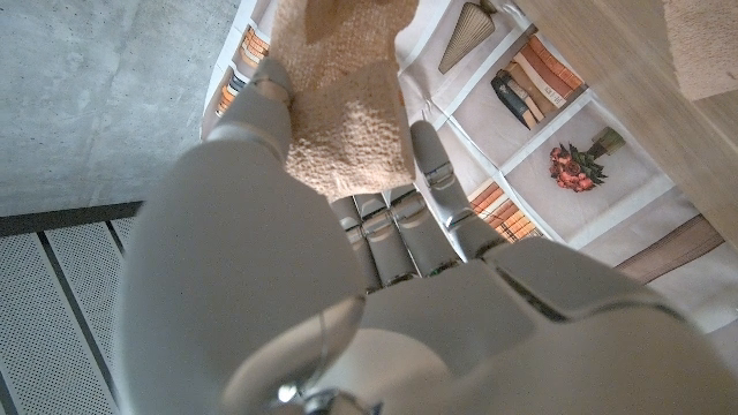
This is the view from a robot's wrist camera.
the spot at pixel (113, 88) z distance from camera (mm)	838
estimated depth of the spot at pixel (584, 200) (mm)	483
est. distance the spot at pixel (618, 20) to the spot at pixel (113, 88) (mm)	1251
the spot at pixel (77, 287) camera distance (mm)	971
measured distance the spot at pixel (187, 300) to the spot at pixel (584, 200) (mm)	627
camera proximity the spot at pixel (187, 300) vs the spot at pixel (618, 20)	spot at pixel (187, 300)
